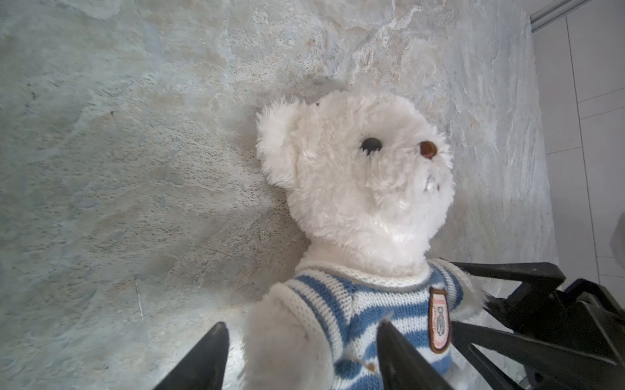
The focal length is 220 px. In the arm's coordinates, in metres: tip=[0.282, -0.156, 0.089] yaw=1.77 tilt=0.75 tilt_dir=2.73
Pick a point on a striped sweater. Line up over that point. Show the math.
Striped sweater: at (339, 299)
Where the gripper would land: (293, 329)
Error right in the image ≈ 0.028 m
Error up in the image ≈ 0.008 m
Image right, in the arm's axes = (cos(yaw), sin(yaw)) = (cos(1.77), sin(1.77)) = (-0.198, 0.980)
Image up, in the arm's axes = (-sin(yaw), cos(yaw)) = (-0.980, -0.198)
Move = error right × image right + error up × image up = 0.028 × (-0.198, 0.980) + 0.008 × (-0.980, -0.198) = (-0.013, 0.026) m
Target = tip + move = (0.282, -0.156) + (-0.013, 0.026) = (0.269, -0.130) m
Distance to move = √((-0.013)² + 0.026²) = 0.029 m
Lined up before moving (within 0.02 m)? 0.029 ≥ 0.02, so no
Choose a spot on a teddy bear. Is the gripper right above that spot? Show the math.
Teddy bear: at (354, 153)
Where the gripper would land: (293, 329)
Error right in the image ≈ 0.042 m
Error up in the image ≈ 0.084 m
Image right, in the arm's axes = (cos(yaw), sin(yaw)) = (cos(1.77), sin(1.77)) = (-0.198, 0.980)
Image up, in the arm's axes = (-sin(yaw), cos(yaw)) = (-0.980, -0.198)
Move = error right × image right + error up × image up = 0.042 × (-0.198, 0.980) + 0.084 × (-0.980, -0.198) = (-0.091, 0.025) m
Target = tip + move = (0.282, -0.156) + (-0.091, 0.025) = (0.191, -0.131) m
Distance to move = √((-0.091)² + 0.025²) = 0.094 m
Lined up (within 0.02 m)? 0.094 ≥ 0.02, so no
